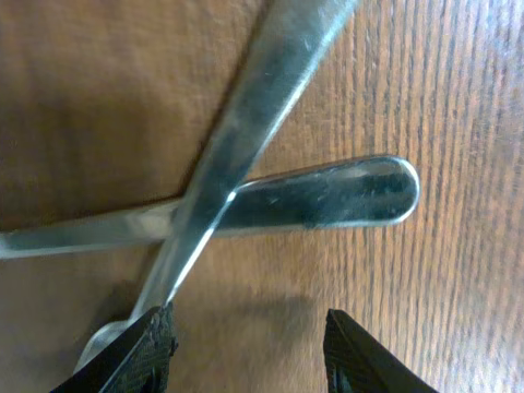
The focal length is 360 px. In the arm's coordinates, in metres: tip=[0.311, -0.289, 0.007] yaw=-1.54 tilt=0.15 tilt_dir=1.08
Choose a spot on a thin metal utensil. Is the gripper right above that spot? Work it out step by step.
Thin metal utensil: at (305, 22)
Where the gripper would land: (250, 295)
Gap right in the picture: about 0.012 m
Gap up in the picture: about 0.075 m
Picture right, in the arm's axes = (cos(yaw), sin(yaw)) = (cos(-1.54), sin(-1.54)) = (0.031, -1.000)
Picture up, in the arm's axes = (-sin(yaw), cos(yaw)) = (1.000, 0.031)
Move = gap right * picture right + gap up * picture up = 0.012 * (0.031, -1.000) + 0.075 * (1.000, 0.031) = (0.075, -0.010) m
Goal = tip + move = (0.311, -0.289) + (0.075, -0.010) = (0.386, -0.299) m
Length of the move = sqrt(0.075^2 + (-0.010)^2) = 0.076 m
Lined up (within 0.02 m)? 0.076 >= 0.02, so no
